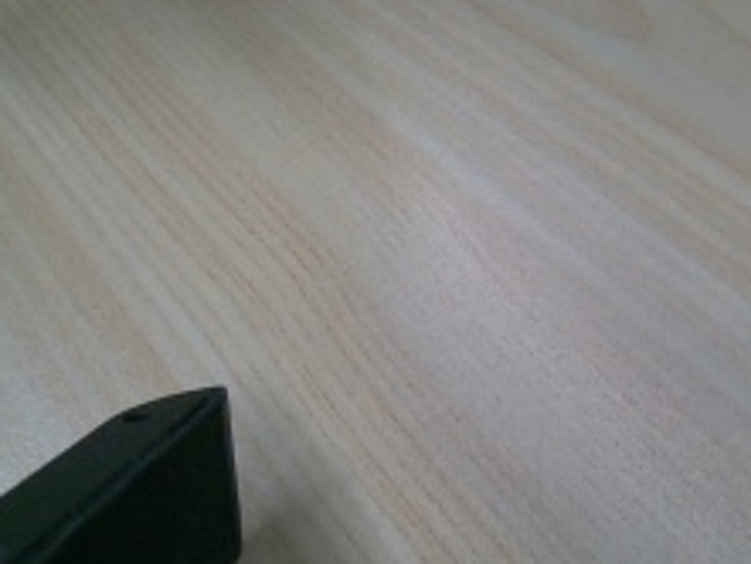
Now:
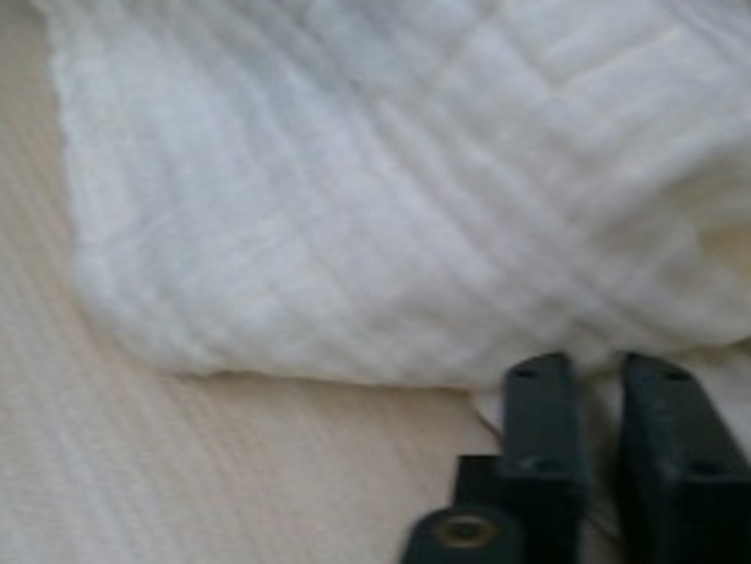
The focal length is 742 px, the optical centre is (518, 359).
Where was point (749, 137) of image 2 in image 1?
out of view
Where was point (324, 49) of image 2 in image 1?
out of view
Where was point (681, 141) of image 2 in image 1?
out of view
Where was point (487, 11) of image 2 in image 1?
out of view
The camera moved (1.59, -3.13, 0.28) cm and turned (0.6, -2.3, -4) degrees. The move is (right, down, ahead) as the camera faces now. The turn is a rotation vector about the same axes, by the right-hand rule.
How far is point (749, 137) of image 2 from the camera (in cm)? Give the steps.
Same point in image 1: out of view, so can't triangulate
Estimated depth ≈ 8.3 cm
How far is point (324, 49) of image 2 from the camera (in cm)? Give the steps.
Same point in image 1: out of view, so can't triangulate
Estimated depth ≈ 10.3 cm
